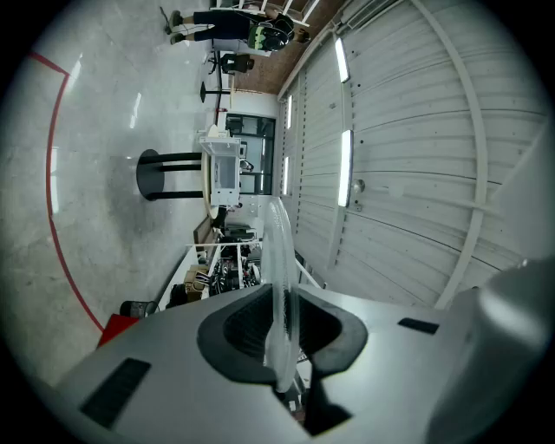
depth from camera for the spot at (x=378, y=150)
1.59m
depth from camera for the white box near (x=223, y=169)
1.08m
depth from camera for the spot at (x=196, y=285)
1.33m
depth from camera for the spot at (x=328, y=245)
2.90m
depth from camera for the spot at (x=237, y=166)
1.12m
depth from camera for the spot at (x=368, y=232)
1.91m
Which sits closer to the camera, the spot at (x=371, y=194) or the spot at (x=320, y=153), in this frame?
the spot at (x=371, y=194)
